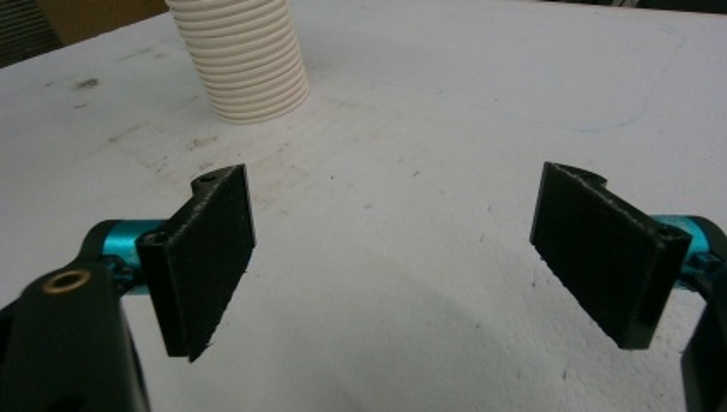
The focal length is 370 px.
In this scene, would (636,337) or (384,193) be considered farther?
(384,193)

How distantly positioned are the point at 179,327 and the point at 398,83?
9.40 inches

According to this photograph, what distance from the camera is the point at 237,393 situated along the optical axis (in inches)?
4.79

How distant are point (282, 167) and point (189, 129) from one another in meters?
0.097

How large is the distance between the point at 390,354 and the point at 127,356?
91mm

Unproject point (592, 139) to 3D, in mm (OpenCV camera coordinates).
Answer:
(120, -34, 194)

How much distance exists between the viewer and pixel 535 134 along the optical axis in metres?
0.204

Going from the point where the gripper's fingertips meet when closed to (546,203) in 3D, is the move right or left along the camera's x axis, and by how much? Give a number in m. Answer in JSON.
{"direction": "right", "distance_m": 0.042}

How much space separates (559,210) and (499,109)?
149mm

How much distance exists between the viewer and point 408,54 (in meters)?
0.310

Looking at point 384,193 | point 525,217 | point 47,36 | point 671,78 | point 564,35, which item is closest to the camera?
point 525,217

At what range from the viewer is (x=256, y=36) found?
0.734 feet

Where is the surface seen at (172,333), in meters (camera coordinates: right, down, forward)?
(-0.036, 0.024, 0.070)

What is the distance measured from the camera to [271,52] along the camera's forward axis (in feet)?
0.769

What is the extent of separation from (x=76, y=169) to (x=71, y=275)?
0.229 m

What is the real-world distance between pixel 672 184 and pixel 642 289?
0.127 metres

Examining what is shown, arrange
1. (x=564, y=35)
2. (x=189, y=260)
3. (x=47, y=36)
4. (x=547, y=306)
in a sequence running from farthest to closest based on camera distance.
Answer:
(x=47, y=36) > (x=564, y=35) > (x=547, y=306) > (x=189, y=260)

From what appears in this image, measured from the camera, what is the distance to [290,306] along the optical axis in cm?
14.4

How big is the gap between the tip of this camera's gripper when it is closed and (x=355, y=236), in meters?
0.056

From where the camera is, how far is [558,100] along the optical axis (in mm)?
226

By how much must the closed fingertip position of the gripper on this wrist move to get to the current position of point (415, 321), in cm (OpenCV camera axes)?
(1.0, 3.5, 2.0)

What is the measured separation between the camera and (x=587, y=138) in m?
0.196

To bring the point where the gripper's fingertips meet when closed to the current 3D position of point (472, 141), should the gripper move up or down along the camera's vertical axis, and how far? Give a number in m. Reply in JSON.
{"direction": "up", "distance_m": 0.042}

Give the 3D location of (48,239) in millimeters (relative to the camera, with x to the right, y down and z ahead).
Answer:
(-164, 18, 193)

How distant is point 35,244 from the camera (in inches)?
7.55

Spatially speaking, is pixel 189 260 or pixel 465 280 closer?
pixel 189 260

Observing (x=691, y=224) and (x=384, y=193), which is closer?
(x=691, y=224)
